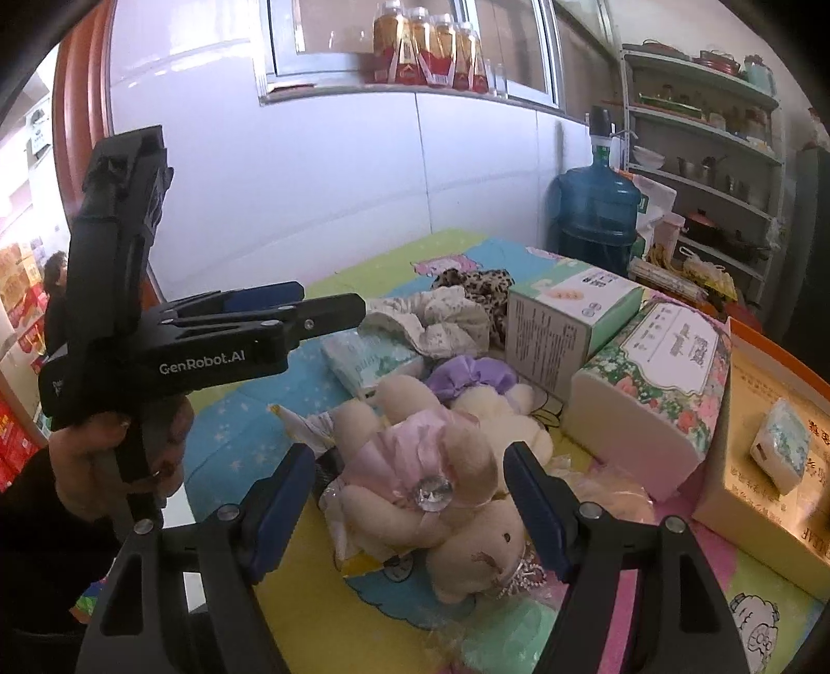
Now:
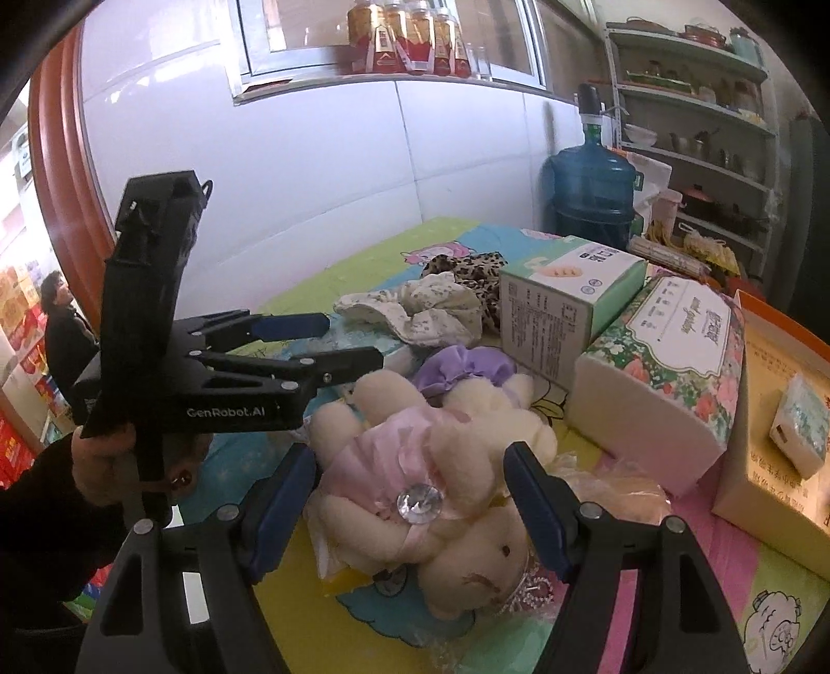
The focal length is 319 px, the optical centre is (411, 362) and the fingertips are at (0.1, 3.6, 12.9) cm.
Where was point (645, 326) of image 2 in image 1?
[637, 347]
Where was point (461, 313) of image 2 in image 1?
[471, 328]
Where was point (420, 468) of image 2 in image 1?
[436, 462]
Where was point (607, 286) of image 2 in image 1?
[605, 310]
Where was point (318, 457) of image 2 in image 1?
[340, 451]
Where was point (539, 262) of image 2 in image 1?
[545, 283]
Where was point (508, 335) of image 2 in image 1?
[512, 349]
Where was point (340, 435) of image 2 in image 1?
[363, 431]
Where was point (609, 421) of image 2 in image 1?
[600, 430]
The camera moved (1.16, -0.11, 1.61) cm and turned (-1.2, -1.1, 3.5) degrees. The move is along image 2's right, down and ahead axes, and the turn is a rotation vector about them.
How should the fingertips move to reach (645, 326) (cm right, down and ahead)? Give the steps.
In image 1: (637, 347)
Lens distortion: too large to triangulate
Estimated depth ≈ 12.8 cm
Right of the camera ≈ 11.7 cm
Down from the camera ≈ -1.8 cm
Offset = (right, down, depth) - fingertips = (11.7, -1.8, 12.8) - (0.1, 3.6, 12.9) = (11.6, -5.4, -0.1) cm
Is that point where the fingertips would close? no
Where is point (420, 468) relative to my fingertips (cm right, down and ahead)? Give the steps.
In image 1: (436, 462)
Lens distortion: small
With the camera's turn undone = (436, 462) rotated by (1.2, 1.1, -3.5) degrees = (448, 453)
Parallax in x = 448 - 420 = 28 px
Pixels from centre = 448 - 411 = 37 px
Depth = (focal length * move right - pixels from centre * move ahead) / parallax = (319 * 1.16 - 37 * 1.61) / 28 = (370.04 - 59.57) / 28 = 310.47 / 28 = 11.1 cm
Right of the camera ≈ 0.3 cm
Down from the camera ≈ 3.9 cm
Offset = (right, down, depth) - fingertips = (0.3, 3.9, 11.1) - (0.1, 3.6, 12.9) = (0.2, 0.3, -1.8) cm
Is that point where the fingertips would close? yes
